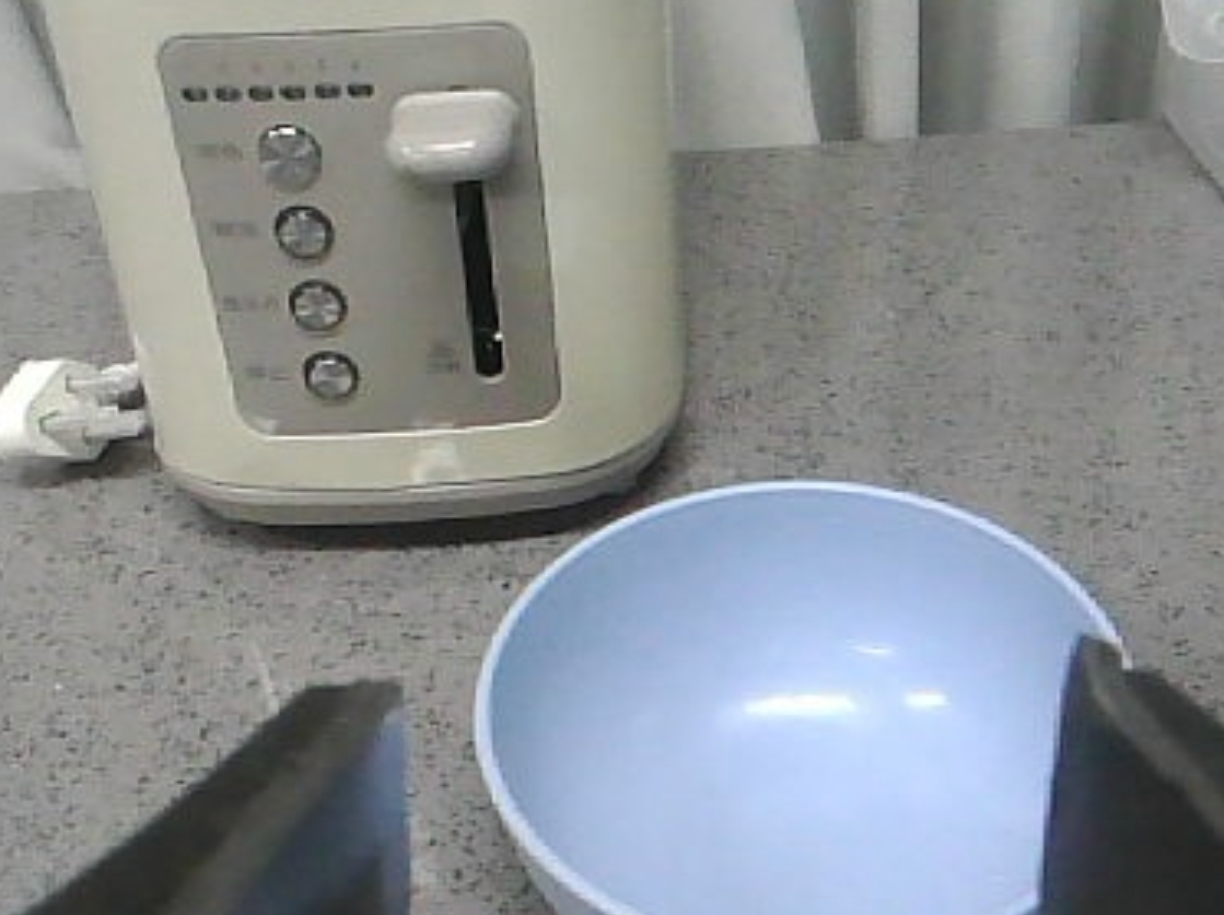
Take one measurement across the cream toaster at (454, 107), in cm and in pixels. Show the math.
Real size ≈ 14.0 cm
Edge pixels: (76, 125), (666, 97)
Size in the image = √((666 − 76)² + (125 − 97)²) = 591 px
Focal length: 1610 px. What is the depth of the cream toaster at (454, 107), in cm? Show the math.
Distance = focal length × real size ÷ size in the image = 1610 × 14.0 ÷ 591 = 38.1 cm
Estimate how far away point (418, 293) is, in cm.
39.9
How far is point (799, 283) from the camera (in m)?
0.568
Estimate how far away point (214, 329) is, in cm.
40.5
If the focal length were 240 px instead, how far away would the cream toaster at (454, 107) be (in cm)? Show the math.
Distance = focal length × real size ÷ size in the image = 240 × 14.0 ÷ 591 = 5.7 cm
